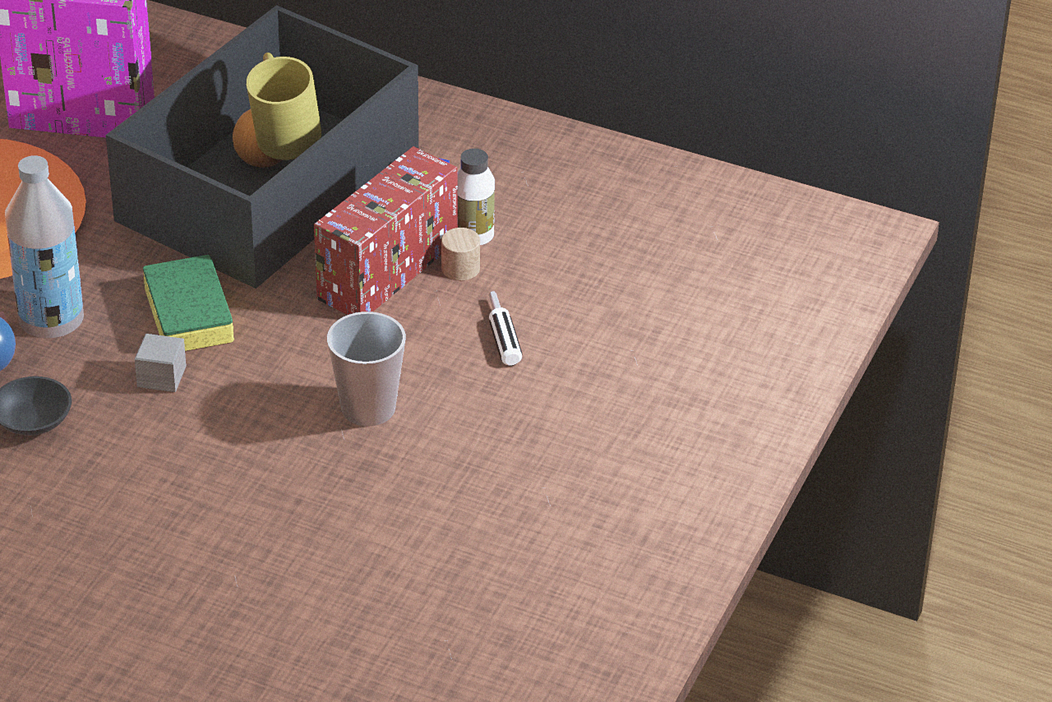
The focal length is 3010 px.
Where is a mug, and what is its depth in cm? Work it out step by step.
Location: (283, 107)
Opposite edges: (276, 58), (292, 158)
Apparent size = √((292 − 276)² + (158 − 58)²) = 101 px
Real size ≈ 11.2 cm
Depth = focal length × real size / apparent size = 3010 × 11.2 / 101 = 333.8 cm
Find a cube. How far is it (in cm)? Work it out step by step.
Location: (160, 362)
Opposite edges: (134, 359), (186, 366)
Apparent size = √((186 − 134)² + (366 − 359)²) = 52 px
Real size ≈ 5.6 cm
Depth = focal length × real size / apparent size = 3010 × 5.6 / 52 = 324.2 cm
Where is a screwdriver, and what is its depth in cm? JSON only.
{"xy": [504, 333], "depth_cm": 317.5}
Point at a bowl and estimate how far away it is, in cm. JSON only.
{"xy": [33, 405], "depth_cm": 310.7}
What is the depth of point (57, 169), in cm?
338.6
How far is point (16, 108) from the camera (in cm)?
344.3
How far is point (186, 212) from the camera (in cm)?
325.3
